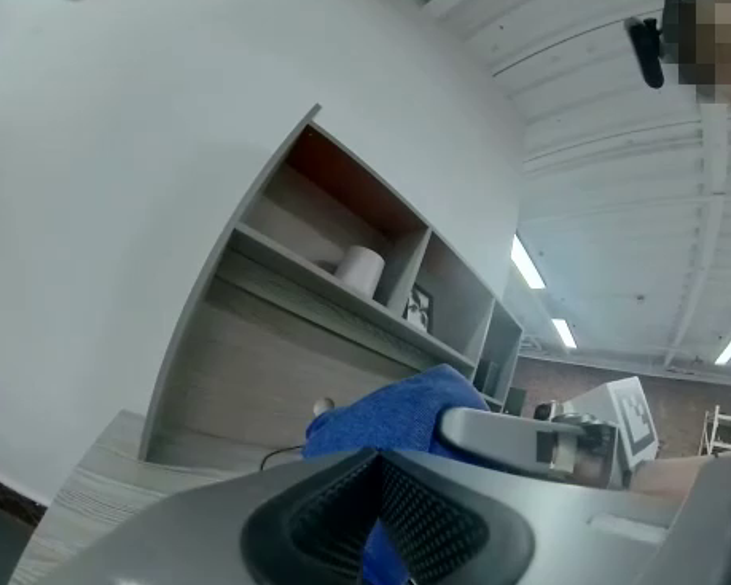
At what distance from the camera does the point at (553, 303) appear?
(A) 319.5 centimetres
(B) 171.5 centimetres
A

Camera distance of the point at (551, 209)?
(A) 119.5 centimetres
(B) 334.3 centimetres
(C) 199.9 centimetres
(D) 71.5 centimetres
C

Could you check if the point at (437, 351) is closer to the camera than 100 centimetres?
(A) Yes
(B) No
A

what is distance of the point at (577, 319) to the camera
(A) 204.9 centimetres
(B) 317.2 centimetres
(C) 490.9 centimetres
B

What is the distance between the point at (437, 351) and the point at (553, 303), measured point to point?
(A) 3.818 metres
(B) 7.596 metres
A

